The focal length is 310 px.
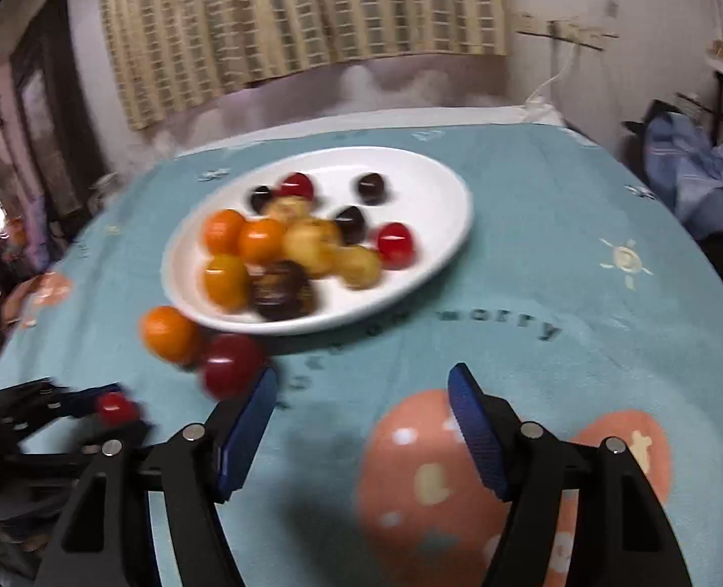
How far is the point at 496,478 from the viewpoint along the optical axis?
0.066 meters

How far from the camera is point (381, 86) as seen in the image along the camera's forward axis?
0.867 meters

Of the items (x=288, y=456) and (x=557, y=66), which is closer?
(x=288, y=456)

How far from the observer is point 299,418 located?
0.485ft

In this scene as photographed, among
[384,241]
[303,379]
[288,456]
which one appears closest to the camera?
[288,456]

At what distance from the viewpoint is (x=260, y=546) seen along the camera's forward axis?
0.102 m

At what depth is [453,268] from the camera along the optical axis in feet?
0.674

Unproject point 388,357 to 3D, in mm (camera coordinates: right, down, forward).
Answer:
(15, 35, 167)

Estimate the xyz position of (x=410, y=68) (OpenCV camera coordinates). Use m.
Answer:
(0.156, -0.733, 0.806)

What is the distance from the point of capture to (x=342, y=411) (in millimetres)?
148

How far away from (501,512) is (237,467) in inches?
4.23

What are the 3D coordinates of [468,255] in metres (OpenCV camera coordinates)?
(0.076, -0.027, 0.211)

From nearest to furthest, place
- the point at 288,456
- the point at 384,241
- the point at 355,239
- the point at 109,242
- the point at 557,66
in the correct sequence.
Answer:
the point at 288,456, the point at 384,241, the point at 355,239, the point at 109,242, the point at 557,66

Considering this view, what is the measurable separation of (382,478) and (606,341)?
139 millimetres

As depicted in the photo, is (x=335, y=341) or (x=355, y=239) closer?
(x=335, y=341)

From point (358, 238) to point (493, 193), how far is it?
5.35 inches

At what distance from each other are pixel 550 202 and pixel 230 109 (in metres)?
1.174

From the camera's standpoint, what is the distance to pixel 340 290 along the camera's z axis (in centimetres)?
20.4

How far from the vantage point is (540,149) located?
29.8 cm

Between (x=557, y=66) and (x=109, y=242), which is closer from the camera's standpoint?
(x=109, y=242)

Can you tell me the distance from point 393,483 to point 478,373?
6.9cm

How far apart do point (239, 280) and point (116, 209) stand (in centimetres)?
47.4

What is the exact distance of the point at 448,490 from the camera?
0.363 ft
